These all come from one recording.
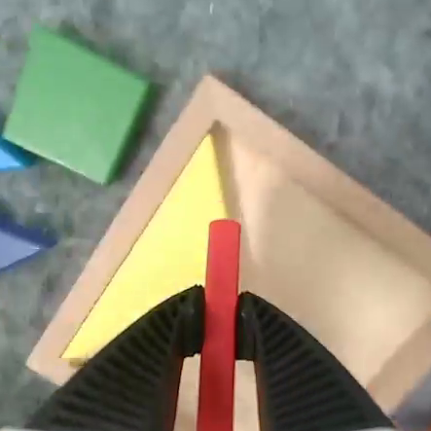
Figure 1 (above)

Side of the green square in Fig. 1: left.
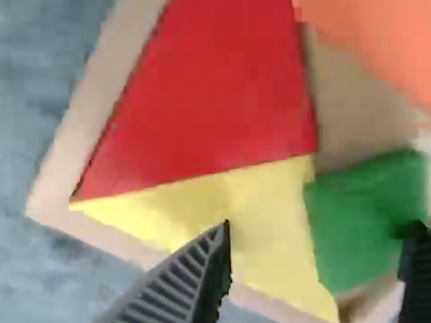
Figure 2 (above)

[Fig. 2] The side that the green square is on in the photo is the right.
